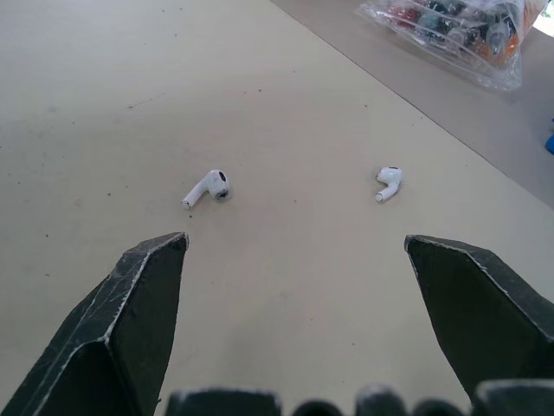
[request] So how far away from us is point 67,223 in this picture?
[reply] It's roughly 16.1 centimeters from the lens.
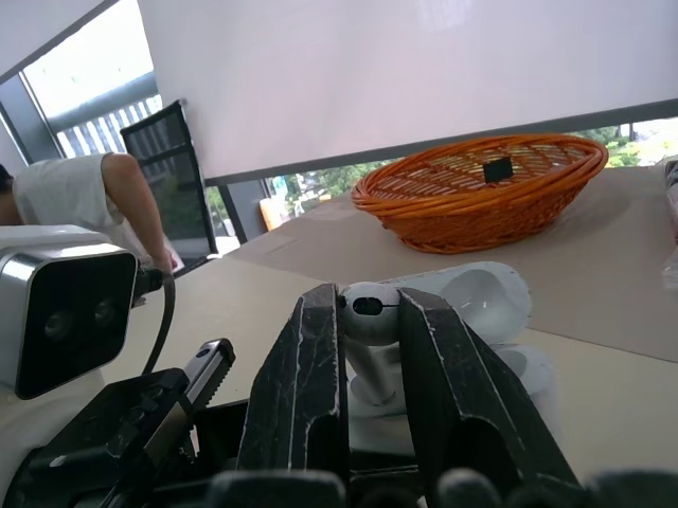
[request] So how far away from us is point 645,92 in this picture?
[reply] It's roughly 61.4 centimeters from the lens.
